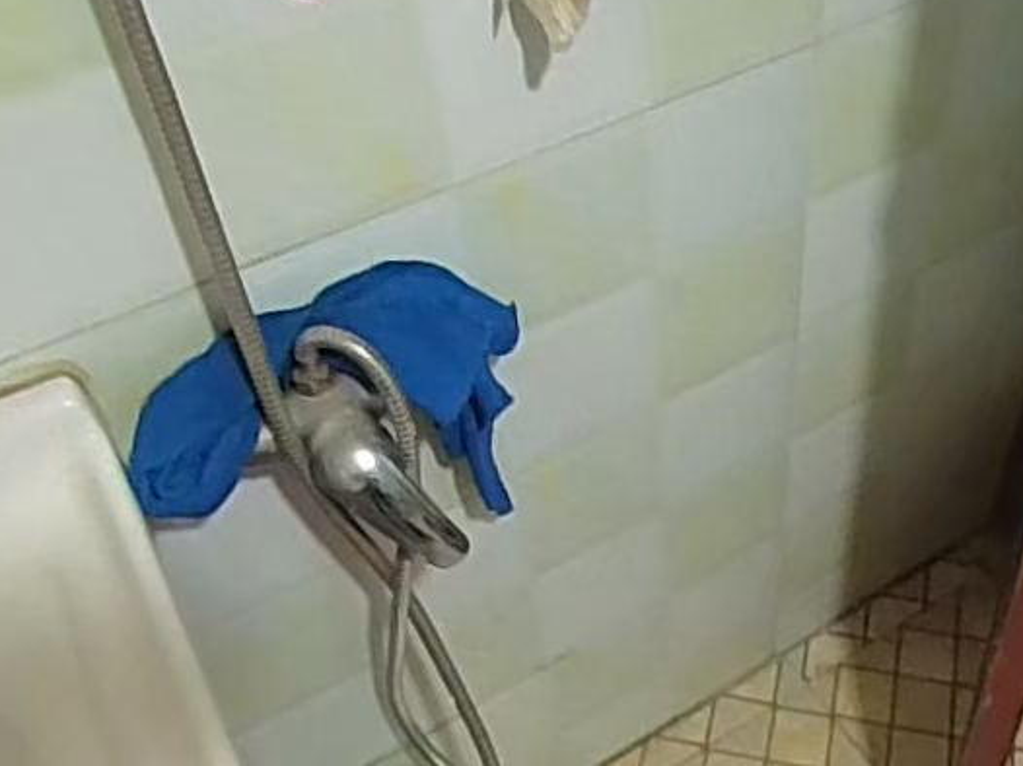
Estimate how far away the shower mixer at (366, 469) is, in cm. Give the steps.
Edge pixels: (329, 370), (455, 565)
Physical size ≈ 14.4 cm
Size in pixels = √((455 − 329)² + (565 − 370)²) = 232 px
Focal length ≈ 1180 px
Depth = focal length × physical size / size in pixels = 1180 × 14.4 / 232 = 73.2 cm
